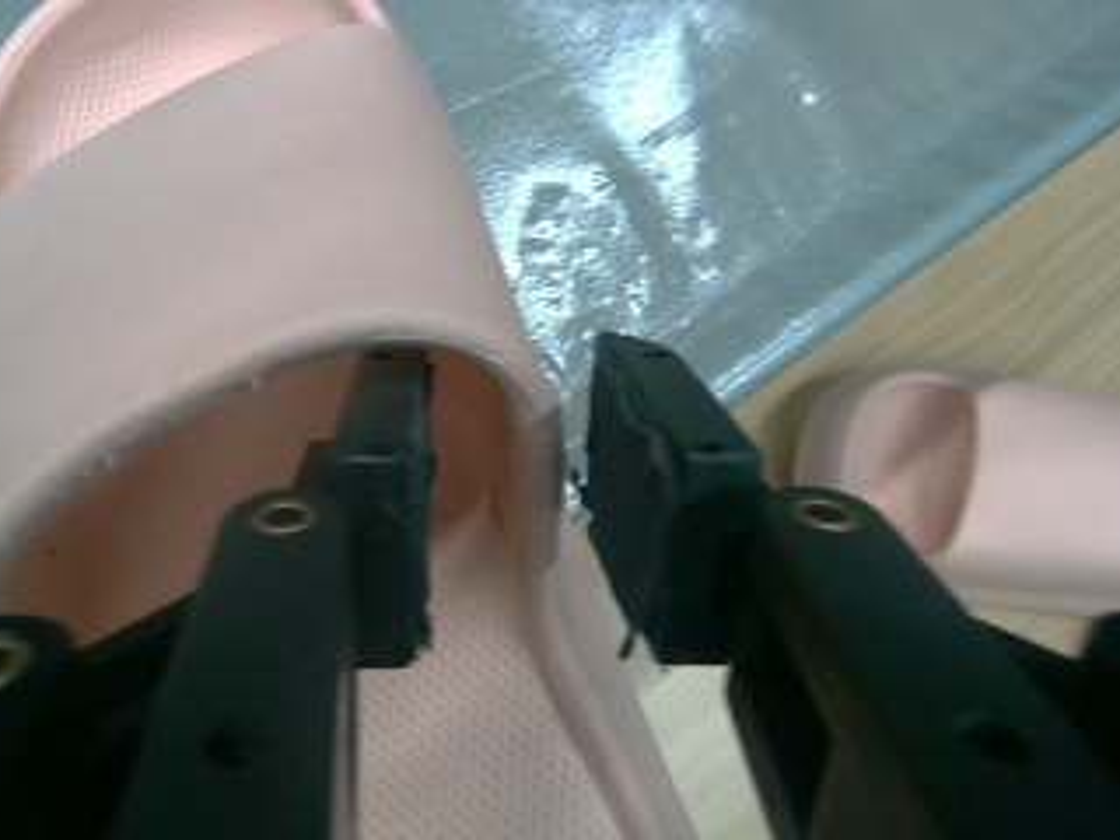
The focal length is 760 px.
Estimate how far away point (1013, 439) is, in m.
0.306
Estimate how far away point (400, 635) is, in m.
0.087
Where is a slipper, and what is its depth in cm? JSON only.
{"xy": [1030, 481], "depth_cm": 29.6}
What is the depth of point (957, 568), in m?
0.312
